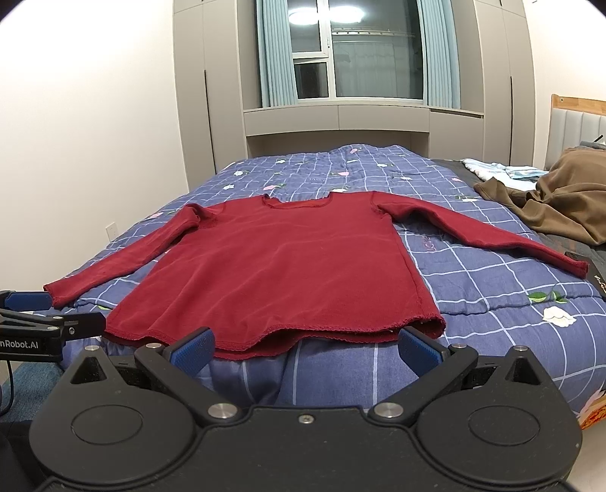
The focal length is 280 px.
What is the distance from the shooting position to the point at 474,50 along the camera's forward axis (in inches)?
58.05

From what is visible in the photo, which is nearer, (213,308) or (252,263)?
(213,308)

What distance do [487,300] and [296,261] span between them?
0.840 ft

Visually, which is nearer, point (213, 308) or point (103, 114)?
point (213, 308)

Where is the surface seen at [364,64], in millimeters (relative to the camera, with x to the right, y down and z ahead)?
(557, -1889, 2204)

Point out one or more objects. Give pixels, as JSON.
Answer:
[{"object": "brown garment", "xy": [561, 201]}]

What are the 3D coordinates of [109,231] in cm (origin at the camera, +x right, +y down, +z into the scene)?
(-109.5, -16.5, 128.6)

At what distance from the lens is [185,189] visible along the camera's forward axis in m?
2.087

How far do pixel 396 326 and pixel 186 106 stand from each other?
2.286 meters

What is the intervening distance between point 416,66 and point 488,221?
2.611 m

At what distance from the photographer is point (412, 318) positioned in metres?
0.221

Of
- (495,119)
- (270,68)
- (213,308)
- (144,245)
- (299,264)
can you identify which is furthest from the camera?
(270,68)

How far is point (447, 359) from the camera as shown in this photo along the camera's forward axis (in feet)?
0.253

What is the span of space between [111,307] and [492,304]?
48.3cm

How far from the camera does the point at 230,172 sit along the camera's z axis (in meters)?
1.160

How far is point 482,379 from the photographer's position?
0.074 meters

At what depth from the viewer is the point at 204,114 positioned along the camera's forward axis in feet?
6.099

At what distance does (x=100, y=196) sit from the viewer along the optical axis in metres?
1.199
